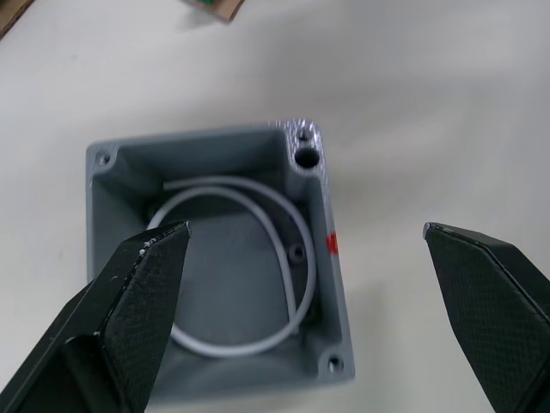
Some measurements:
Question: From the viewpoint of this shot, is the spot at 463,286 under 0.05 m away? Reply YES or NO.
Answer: NO

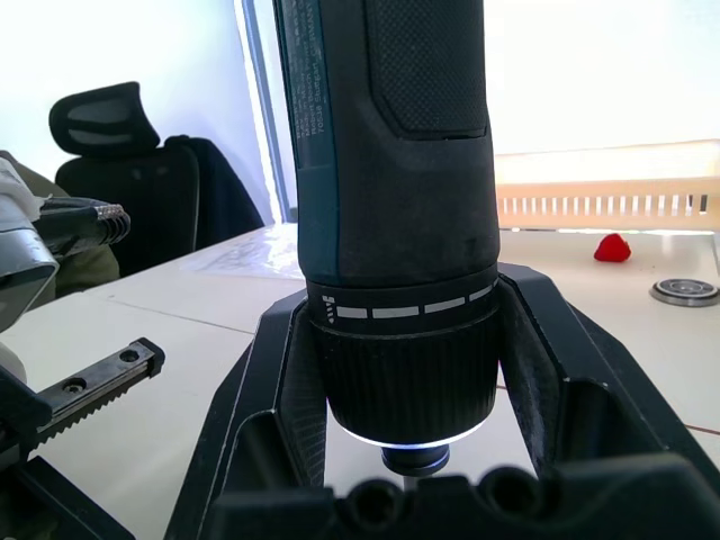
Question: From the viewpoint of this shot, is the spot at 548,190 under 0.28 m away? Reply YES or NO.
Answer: NO

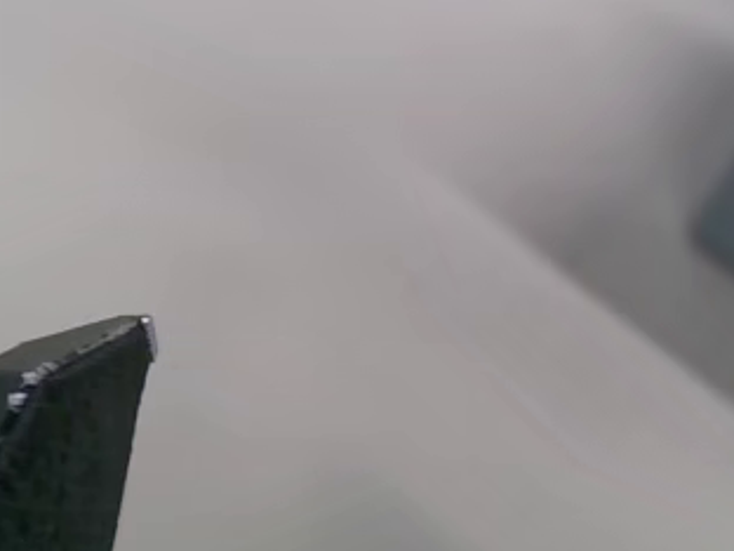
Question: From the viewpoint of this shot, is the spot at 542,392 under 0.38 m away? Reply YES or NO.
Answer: YES

